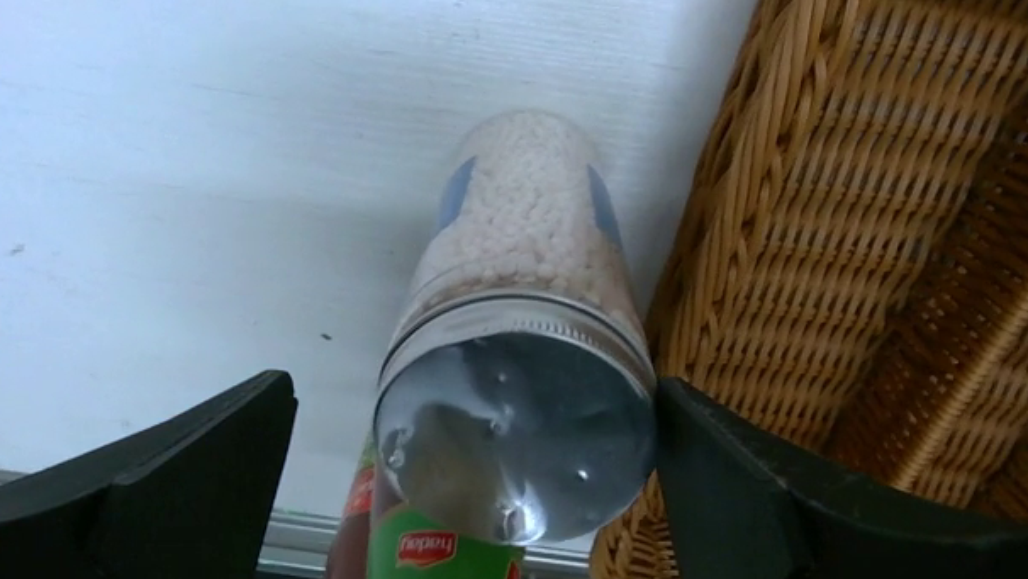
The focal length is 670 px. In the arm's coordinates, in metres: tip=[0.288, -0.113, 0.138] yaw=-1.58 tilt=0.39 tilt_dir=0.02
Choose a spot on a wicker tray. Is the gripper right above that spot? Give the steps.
Wicker tray: pixel (852, 296)
Spot straight below the gripper: (467, 390)
Gap right in the image ≈ 0.148 m
Gap up in the image ≈ -0.036 m (as if seen from straight overhead; perspective puts the point's pixel above the landing spot)
Image right, in the arm's axes = (cos(yaw), sin(yaw)) = (cos(-1.58), sin(-1.58)) = (-0.009, -1.000)
Image up, in the arm's axes = (-sin(yaw), cos(yaw)) = (1.000, -0.009)
Move = gap right × image right + gap up × image up = 0.148 × (-0.009, -1.000) + (-0.036) × (1.000, -0.009) = (-0.037, -0.148) m
Goal = tip + move = (0.288, -0.113) + (-0.037, -0.148) = (0.251, -0.261) m
Distance to move = √((-0.037)² + (-0.148)²) = 0.153 m
Lined up (within 0.02 m)? 0.153 ≥ 0.02, so no
